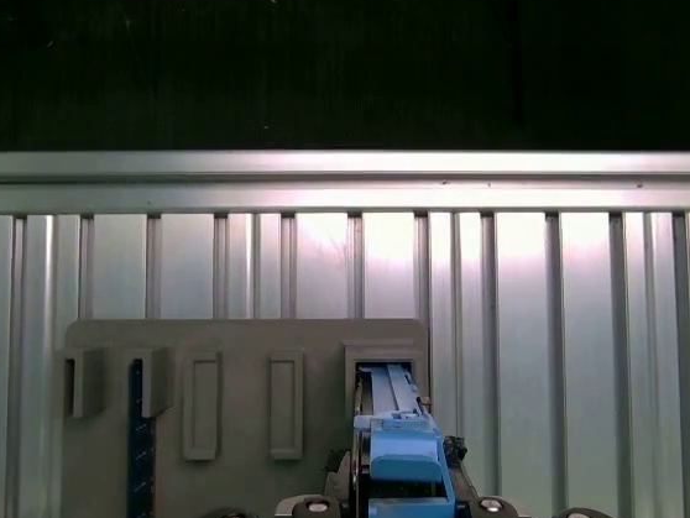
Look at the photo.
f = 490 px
Is the surface at 348,142 or is the holder at 241,345 the farther one from the camera? Answer: The surface at 348,142.
Is the surface at 48,72 or is the thin blue-edged strip at 136,455 the farther one from the camera? Answer: The surface at 48,72.
Is the surface at 72,509 or is the surface at 424,12 the farther one from the camera? Answer: The surface at 424,12.
Quick sanity check: the surface at 400,197 more than 48 centimetres out from the camera? Answer: No.
How much distance separates the camera from the surface at 620,484? Answer: 28.0 centimetres.
